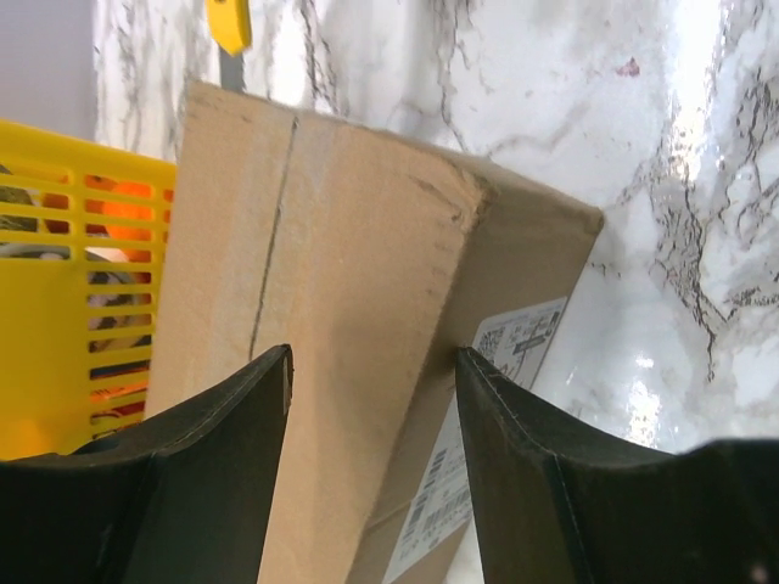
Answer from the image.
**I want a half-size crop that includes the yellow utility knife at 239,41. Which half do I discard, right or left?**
Right.

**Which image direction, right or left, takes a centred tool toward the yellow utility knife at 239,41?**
Left.

